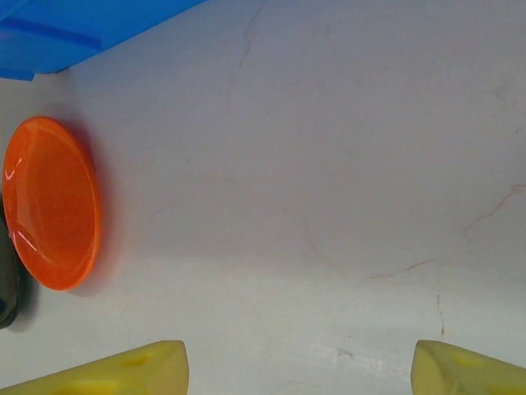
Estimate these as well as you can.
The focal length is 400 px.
the orange plate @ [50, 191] distance from fingertips	0.35 m.
